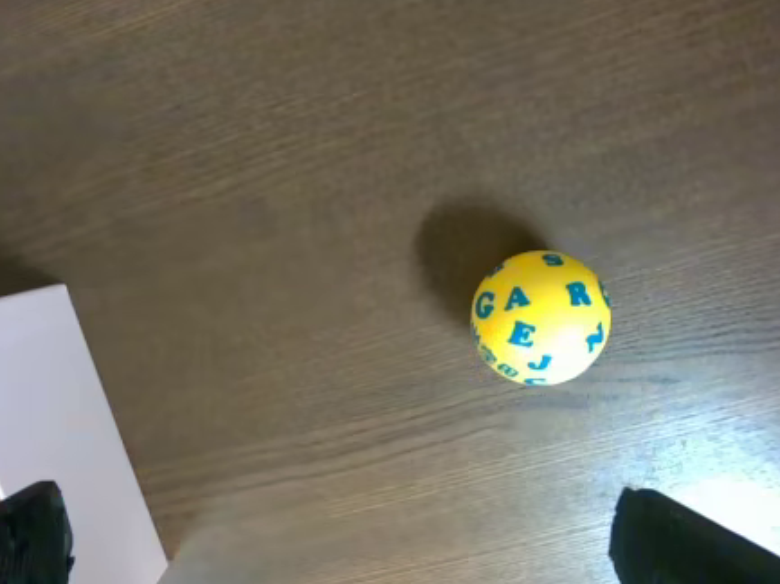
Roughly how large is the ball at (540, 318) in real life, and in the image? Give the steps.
Physical span ≈ 6.2 cm
Endpoints: (472, 318), (609, 318)
Span in pixels = 609 - 472 = 137 px
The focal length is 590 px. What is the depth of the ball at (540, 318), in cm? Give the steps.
Depth = focal length * physical span / span in pixels = 590 * 6.2 / 137 = 26.7 cm
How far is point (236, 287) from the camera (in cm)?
33.4
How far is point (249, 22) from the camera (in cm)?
31.2
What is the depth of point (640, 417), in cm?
32.9
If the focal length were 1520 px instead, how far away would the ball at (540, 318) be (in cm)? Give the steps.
Depth = focal length * physical span / span in pixels = 1520 * 6.2 / 137 = 68.8 cm
